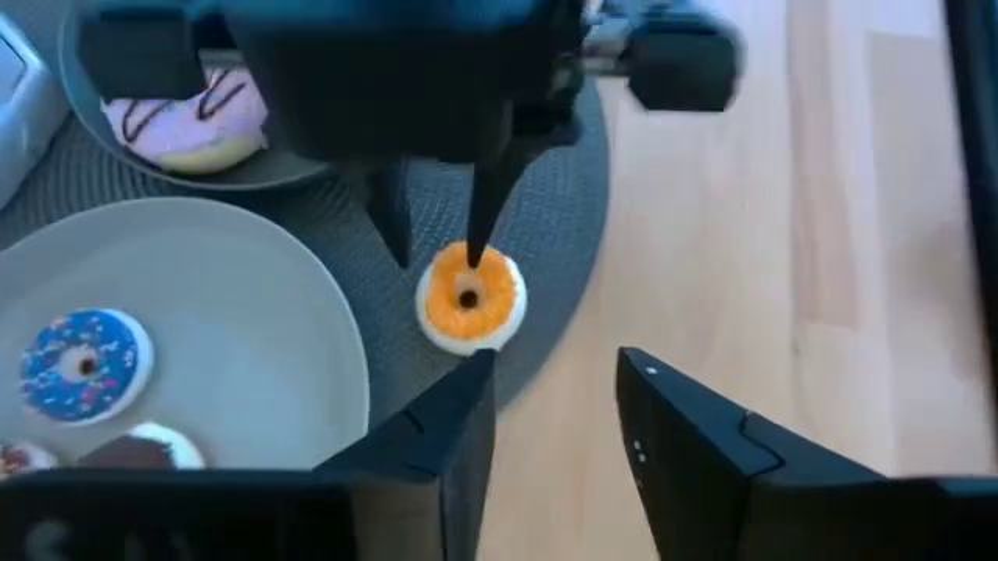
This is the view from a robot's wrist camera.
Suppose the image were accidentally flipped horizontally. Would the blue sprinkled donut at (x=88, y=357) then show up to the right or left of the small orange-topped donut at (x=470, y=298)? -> right
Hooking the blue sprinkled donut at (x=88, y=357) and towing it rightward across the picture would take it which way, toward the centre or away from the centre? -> toward the centre
